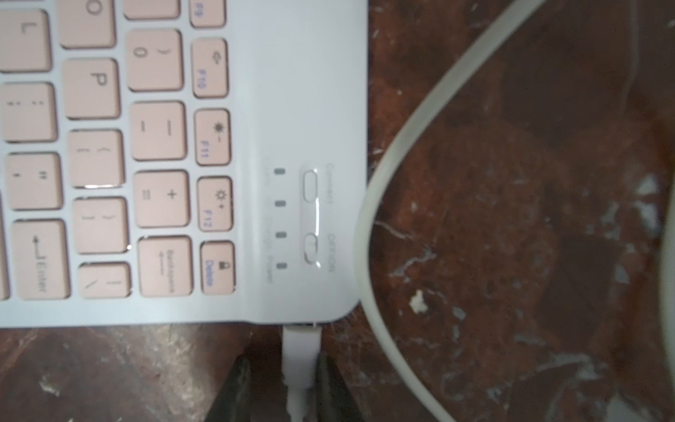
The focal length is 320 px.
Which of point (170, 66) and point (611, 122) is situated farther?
point (611, 122)

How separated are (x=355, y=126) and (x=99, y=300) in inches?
3.28

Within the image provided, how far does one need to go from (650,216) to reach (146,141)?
14.4 centimetres

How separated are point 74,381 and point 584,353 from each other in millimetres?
156

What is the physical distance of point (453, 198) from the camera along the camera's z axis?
0.325 feet

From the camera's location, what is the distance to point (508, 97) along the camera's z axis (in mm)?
97

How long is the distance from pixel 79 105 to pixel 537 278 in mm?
137

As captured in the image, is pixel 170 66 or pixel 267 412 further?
pixel 267 412

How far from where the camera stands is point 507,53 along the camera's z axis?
0.094 m

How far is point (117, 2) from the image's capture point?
0.069m

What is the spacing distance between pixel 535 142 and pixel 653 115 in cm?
3.3

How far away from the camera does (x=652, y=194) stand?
0.110m

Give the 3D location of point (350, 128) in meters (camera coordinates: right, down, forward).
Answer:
(0.003, -0.021, 0.086)

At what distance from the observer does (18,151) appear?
70 mm

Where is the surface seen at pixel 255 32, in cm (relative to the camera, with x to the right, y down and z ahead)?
(-2.1, -4.2, 7.6)

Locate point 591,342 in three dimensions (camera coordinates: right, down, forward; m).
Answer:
(0.075, 0.036, 0.116)

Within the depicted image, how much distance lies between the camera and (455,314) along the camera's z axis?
10.6cm

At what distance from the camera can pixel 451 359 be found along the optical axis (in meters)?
0.108

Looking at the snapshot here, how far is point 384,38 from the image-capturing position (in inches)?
3.44

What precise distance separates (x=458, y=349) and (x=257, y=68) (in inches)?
3.81

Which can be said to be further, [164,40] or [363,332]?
[363,332]
